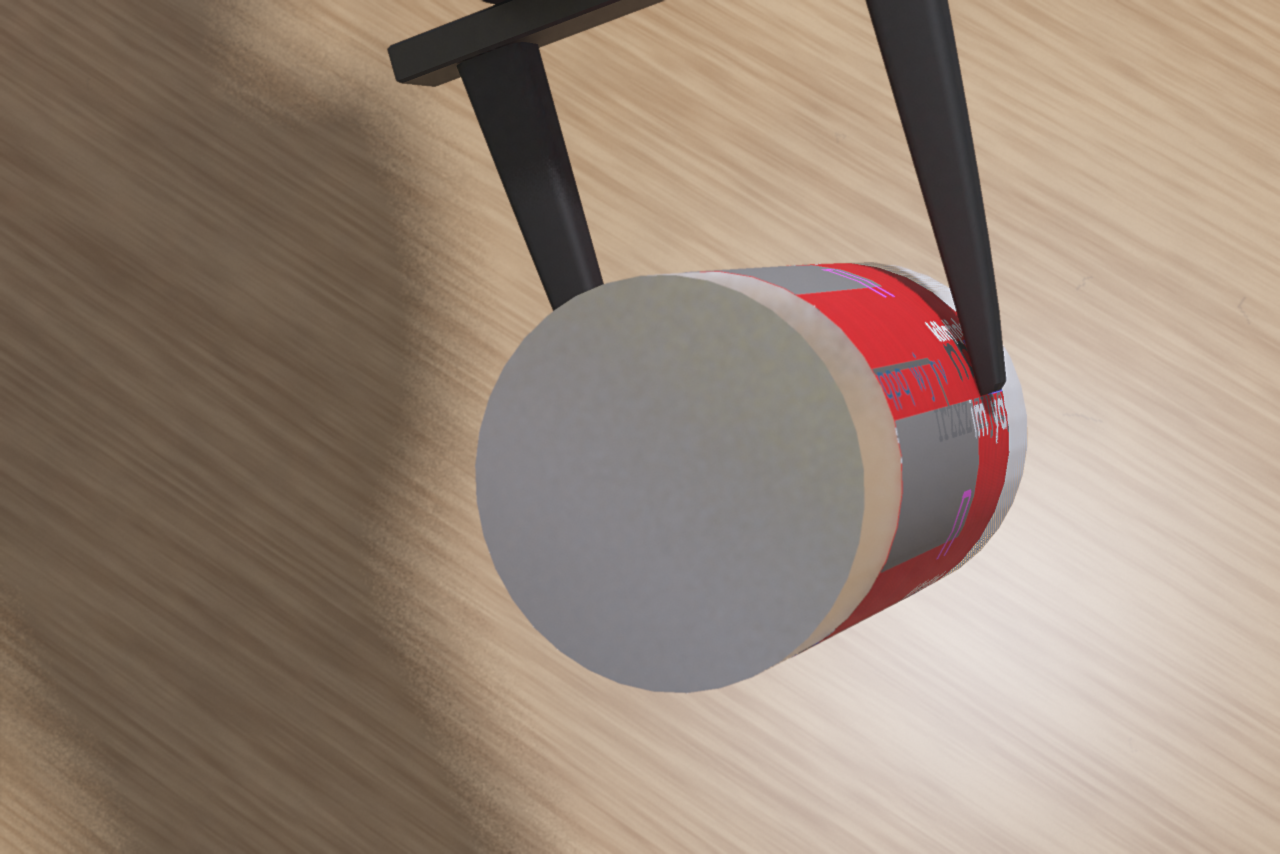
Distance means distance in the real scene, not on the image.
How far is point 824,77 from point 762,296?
0.357 meters

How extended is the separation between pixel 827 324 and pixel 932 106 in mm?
50

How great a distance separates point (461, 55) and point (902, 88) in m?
0.067

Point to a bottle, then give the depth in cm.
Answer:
(739, 465), 28.4 cm

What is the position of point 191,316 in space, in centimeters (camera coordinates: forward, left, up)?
(60.9, 11.4, 2.8)

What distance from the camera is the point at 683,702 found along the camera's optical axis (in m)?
0.567

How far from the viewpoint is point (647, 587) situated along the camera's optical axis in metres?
0.290

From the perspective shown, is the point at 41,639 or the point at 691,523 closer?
the point at 691,523

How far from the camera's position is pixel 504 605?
0.577m

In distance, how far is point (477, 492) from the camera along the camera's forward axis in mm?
298

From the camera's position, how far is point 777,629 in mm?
284

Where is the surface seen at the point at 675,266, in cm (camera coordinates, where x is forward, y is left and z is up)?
(61.2, -0.9, 4.1)

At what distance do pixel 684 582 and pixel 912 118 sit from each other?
0.080 metres

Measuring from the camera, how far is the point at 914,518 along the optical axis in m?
0.300

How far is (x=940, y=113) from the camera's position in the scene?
326mm

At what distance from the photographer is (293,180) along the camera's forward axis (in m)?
0.623

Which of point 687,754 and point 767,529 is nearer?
point 767,529
